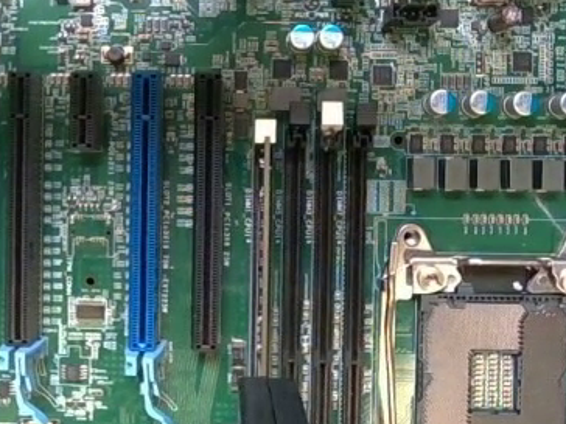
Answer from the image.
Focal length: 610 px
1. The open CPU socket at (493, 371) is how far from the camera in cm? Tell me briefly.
Along the camera's viewing axis, the open CPU socket at (493, 371) is 21.6 cm out.
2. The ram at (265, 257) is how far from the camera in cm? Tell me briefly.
Along the camera's viewing axis, the ram at (265, 257) is 18.5 cm out.
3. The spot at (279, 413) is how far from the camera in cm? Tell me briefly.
Along the camera's viewing axis, the spot at (279, 413) is 12.0 cm out.
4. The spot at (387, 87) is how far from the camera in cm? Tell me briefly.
Along the camera's viewing axis, the spot at (387, 87) is 20.6 cm out.
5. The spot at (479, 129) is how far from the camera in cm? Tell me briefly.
Along the camera's viewing axis, the spot at (479, 129) is 21.0 cm out.
